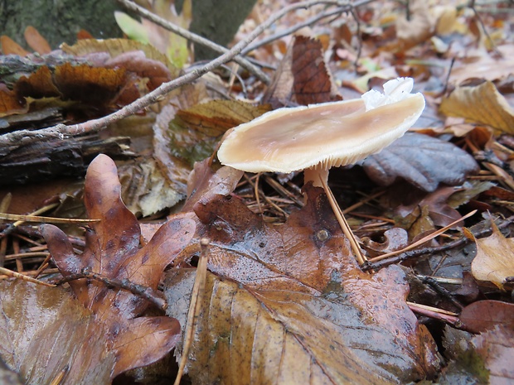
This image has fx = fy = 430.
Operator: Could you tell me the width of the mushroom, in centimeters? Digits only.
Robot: 7.2
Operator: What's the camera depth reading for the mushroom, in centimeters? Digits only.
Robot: 14.7
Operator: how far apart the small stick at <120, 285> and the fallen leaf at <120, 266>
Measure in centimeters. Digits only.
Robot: 0.9
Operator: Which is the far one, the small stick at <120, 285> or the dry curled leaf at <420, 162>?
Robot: dry curled leaf
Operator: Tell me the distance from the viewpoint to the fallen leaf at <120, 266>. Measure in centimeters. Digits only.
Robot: 11.8
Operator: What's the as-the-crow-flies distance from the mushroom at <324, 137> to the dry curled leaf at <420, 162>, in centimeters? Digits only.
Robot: 4.9
